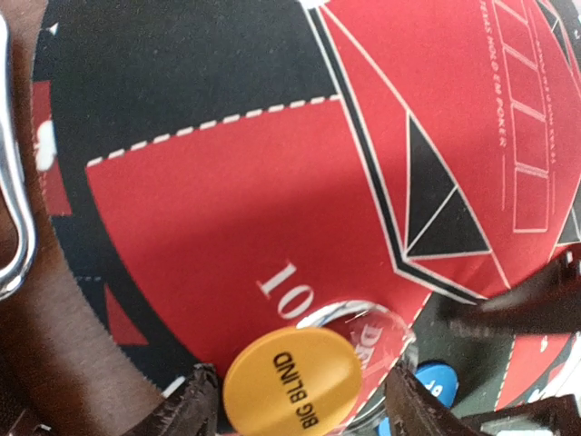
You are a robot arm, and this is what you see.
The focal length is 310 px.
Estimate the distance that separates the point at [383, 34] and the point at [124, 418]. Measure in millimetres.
They're about 183 mm apart.
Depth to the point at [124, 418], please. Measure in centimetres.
It's 8.7 cm away.
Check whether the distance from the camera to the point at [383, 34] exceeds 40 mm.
Yes.
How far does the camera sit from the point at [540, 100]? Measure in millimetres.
That's 147 mm.
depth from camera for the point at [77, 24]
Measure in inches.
I'd estimate 2.7 in.
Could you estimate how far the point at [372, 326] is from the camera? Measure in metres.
About 0.107 m.
